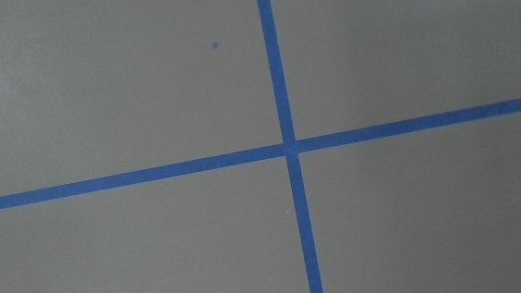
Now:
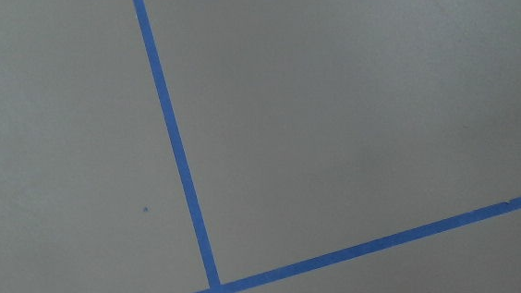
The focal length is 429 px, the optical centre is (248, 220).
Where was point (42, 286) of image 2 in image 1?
[92, 124]
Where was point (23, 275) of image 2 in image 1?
[70, 109]
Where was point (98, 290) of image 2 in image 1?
[156, 134]
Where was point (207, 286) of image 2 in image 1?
[280, 141]
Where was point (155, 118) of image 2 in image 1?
out of view
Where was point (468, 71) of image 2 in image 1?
out of view
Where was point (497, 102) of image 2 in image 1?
out of view
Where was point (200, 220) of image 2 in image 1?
[279, 64]
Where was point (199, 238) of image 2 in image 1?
[276, 84]
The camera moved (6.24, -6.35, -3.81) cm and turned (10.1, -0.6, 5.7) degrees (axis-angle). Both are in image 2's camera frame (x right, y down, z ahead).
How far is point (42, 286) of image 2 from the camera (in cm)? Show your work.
Match in image 1: (92, 124)
Lens distortion: small
Corrected for the turn = (92, 124) rotated by (-10.1, 0.6, -5.7) degrees = (95, 216)
Disparity in y = 216 - 286 = -70 px
Pixels from centre = 216 - 220 = -4 px
Depth = (focal length * move down - pixels from centre * move ahead) / disparity = (429 * (-6.35) - (-4) * (-3.81)) / (-70) = (-2724.15 - 15.24) / (-70) = -2739.39 / (-70) = 39.1 cm
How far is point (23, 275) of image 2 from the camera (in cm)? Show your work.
Match in image 1: (70, 109)
Lens distortion: small
Corrected for the turn = (70, 109) rotated by (-10.1, 0.6, -5.7) degrees = (74, 204)
Disparity in y = 204 - 275 = -71 px
Pixels from centre = 204 - 220 = -16 px
Depth = (focal length * move down - pixels from centre * move ahead) / disparity = (429 * (-6.35) - (-16) * (-3.81)) / (-71) = (-2724.15 - 60.96) / (-71) = -2785.11 / (-71) = 39.2 cm
